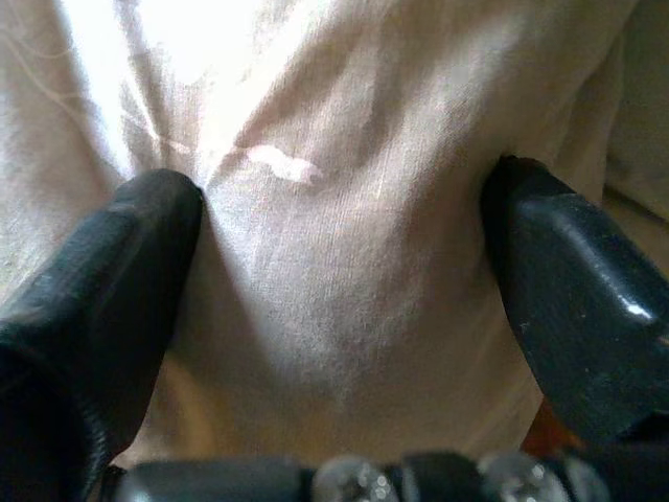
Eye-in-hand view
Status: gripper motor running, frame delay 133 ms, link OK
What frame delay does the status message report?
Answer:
133 ms
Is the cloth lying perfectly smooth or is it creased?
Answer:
It is creased
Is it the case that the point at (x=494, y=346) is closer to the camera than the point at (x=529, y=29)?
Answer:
No
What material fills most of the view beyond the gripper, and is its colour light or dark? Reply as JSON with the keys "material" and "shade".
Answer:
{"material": "cloth", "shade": "light"}
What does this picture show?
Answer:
A close-up view of a pale, wrinkled cloth with a whitish pattern on it, seen between two black gripper fingers.
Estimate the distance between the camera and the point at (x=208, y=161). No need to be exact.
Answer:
Approximately 8 centimeters
